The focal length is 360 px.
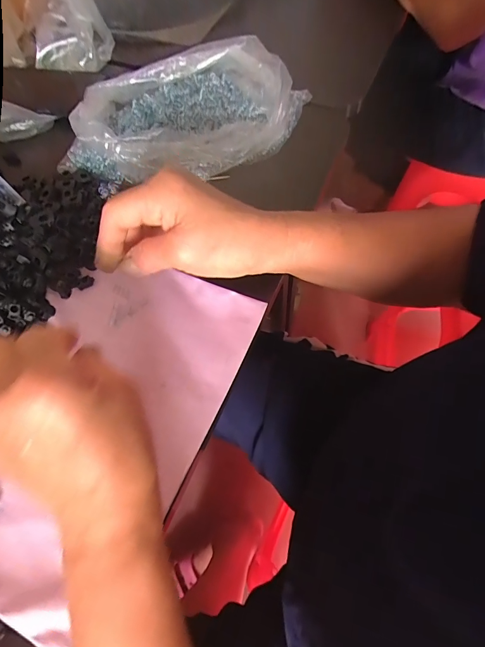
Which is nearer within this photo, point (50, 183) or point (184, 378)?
point (184, 378)

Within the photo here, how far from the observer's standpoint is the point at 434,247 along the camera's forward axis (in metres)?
0.299

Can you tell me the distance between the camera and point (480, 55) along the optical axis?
60.8cm

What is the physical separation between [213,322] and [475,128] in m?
0.649

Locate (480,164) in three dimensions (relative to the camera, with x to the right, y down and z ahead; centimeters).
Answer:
(44.8, -29.8, 68.4)

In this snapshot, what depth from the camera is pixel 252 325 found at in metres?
0.299

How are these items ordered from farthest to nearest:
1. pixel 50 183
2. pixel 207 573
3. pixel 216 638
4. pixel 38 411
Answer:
pixel 207 573 > pixel 216 638 > pixel 50 183 > pixel 38 411

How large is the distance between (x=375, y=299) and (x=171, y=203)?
21.6 centimetres

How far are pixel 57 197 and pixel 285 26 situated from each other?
2.382ft

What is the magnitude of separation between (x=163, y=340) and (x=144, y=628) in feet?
0.600

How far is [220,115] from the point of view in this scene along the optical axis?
377 millimetres

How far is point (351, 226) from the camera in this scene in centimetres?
27.6

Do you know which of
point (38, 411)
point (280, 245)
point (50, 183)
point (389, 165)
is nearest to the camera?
point (38, 411)

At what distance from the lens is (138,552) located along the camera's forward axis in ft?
0.566

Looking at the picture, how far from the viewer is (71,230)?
1.072 ft

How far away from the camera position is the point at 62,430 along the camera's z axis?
0.571 ft

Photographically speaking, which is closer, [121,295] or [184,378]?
[184,378]

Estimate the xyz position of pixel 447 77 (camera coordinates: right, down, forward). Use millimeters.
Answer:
(400, -479, 709)

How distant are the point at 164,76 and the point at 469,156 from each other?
59.1 centimetres

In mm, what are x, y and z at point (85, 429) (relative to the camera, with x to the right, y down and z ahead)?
(-76, 51, 177)

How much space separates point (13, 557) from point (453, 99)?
855 mm

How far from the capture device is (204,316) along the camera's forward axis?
304 millimetres
